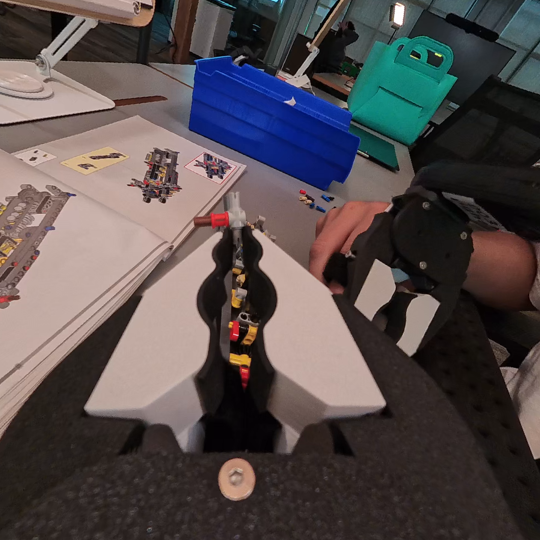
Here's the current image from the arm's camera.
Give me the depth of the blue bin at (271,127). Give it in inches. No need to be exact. ~19in.
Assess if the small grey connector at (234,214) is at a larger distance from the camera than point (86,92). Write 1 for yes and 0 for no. 0
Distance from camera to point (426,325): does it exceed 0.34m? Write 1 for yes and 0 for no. 0
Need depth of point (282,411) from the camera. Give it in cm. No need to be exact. ~7cm.
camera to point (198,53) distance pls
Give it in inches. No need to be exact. ~182in.
